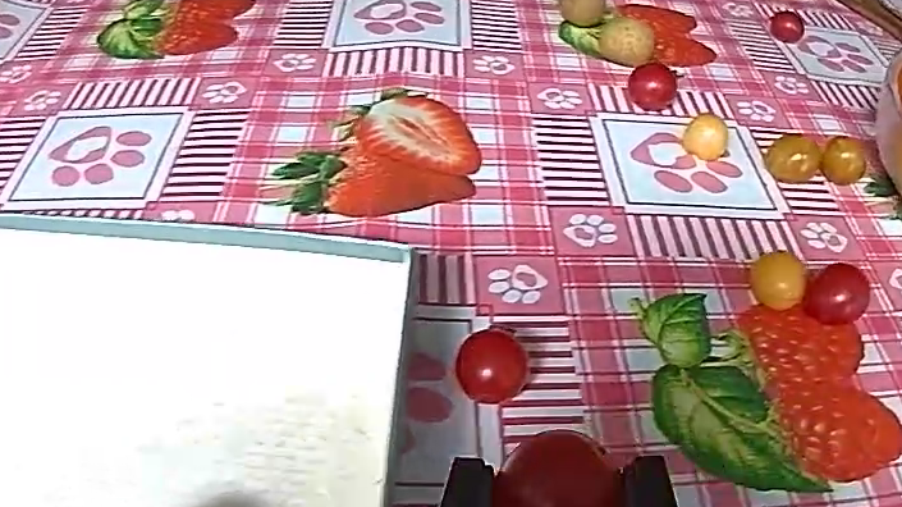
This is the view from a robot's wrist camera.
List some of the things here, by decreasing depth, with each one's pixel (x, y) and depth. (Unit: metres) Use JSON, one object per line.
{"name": "yellow cherry tomato", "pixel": [705, 136], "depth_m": 0.326}
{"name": "yellow cherry tomato", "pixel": [843, 160], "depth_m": 0.326}
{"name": "yellow cherry tomato", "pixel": [795, 158], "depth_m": 0.322}
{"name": "yellow cherry tomato", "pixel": [777, 279], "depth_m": 0.263}

